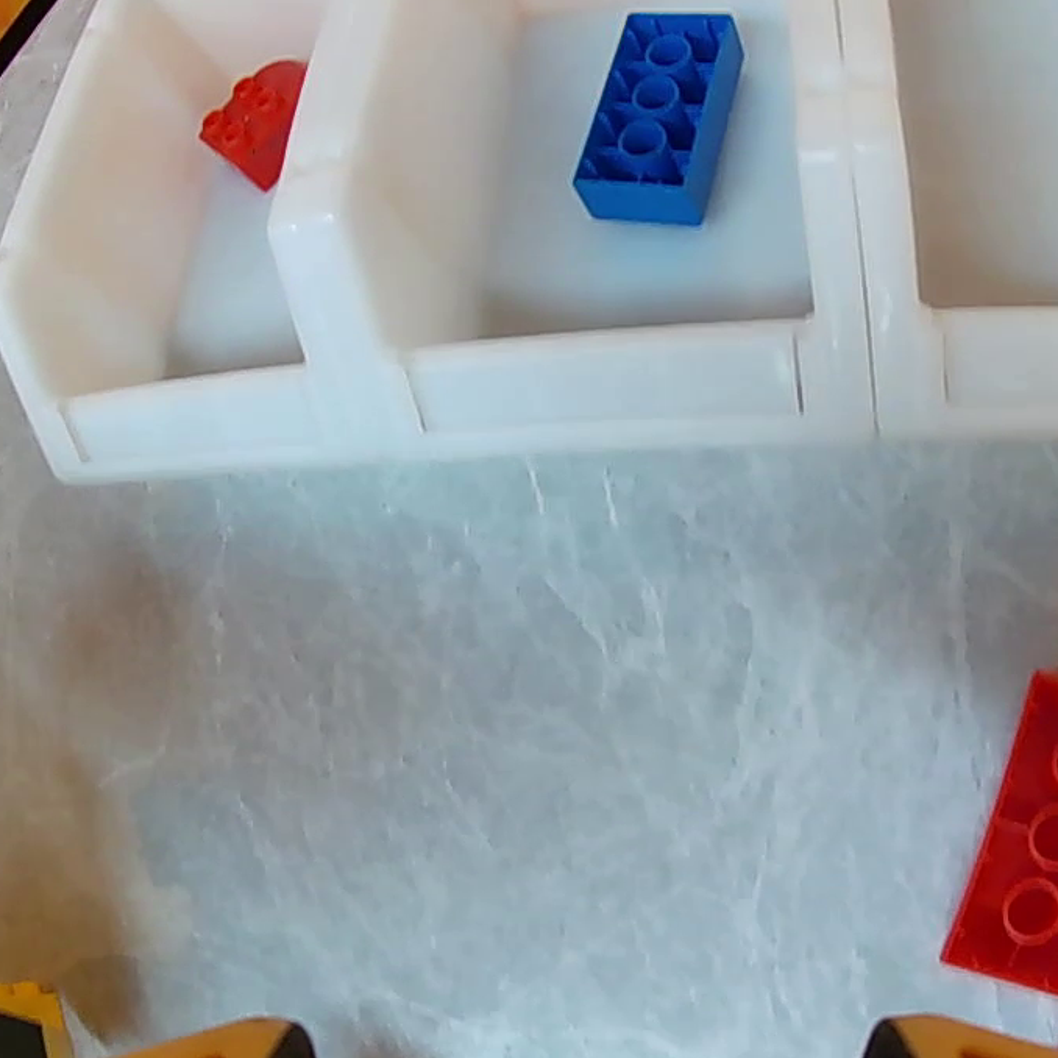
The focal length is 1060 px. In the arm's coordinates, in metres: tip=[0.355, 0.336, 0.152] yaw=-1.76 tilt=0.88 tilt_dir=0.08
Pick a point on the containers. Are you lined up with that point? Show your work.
Containers: pixel (631, 398)
Going straight down, the gripper lands at: (772, 947)
Offset right in the picture: about -0.020 m
Offset up in the picture: about 0.121 m
Picture right, in the arm's axes = (cos(yaw), sin(yaw)) = (cos(-1.76), sin(-1.76)) = (-0.188, -0.982)
Picture up, in the arm's axes = (-sin(yaw), cos(yaw)) = (0.982, -0.188)
Move = offset right * picture right + offset up * picture up = -0.020 * (-0.188, -0.982) + 0.121 * (0.982, -0.188) = (0.123, -0.003) m
Target = tip + move = (0.355, 0.336) + (0.123, -0.003) = (0.478, 0.333) m
Distance to move = sqrt(0.123^2 + (-0.003)^2) = 0.123 m
Lined up (within 0.02 m)? 0.123 >= 0.02, so no
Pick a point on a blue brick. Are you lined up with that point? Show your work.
Blue brick: pixel (659, 116)
Going straight down, the gripper lands at: (772, 947)
Offset right in the picture: about -0.011 m
Offset up in the picture: about 0.212 m
Picture right, in the arm's axes = (cos(yaw), sin(yaw)) = (cos(-1.76), sin(-1.76)) = (-0.188, -0.982)
Picture up, in the arm's axes = (-sin(yaw), cos(yaw)) = (0.982, -0.188)
Move = offset right * picture right + offset up * picture up = -0.011 * (-0.188, -0.982) + 0.212 * (0.982, -0.188) = (0.210, -0.029) m
Target = tip + move = (0.355, 0.336) + (0.210, -0.029) = (0.565, 0.307) m
Distance to move = sqrt(0.210^2 + (-0.029)^2) = 0.212 m
Lined up (within 0.02 m)? 0.212 >= 0.02, so no
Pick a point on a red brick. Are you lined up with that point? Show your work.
Red brick: pixel (256, 120)
Going straight down, the gripper lands at: (772, 947)
Offset right in the picture: about -0.151 m
Offset up in the picture: about 0.260 m
Picture right, in the arm's axes = (cos(yaw), sin(yaw)) = (cos(-1.76), sin(-1.76)) = (-0.188, -0.982)
Picture up, in the arm's axes = (-sin(yaw), cos(yaw)) = (0.982, -0.188)
Move = offset right * picture right + offset up * picture up = -0.151 * (-0.188, -0.982) + 0.260 * (0.982, -0.188) = (0.284, 0.099) m
Target = tip + move = (0.355, 0.336) + (0.284, 0.099) = (0.639, 0.435) m
Distance to move = sqrt(0.284^2 + 0.099^2) = 0.301 m
Lined up (within 0.02 m)? 0.301 >= 0.02, so no
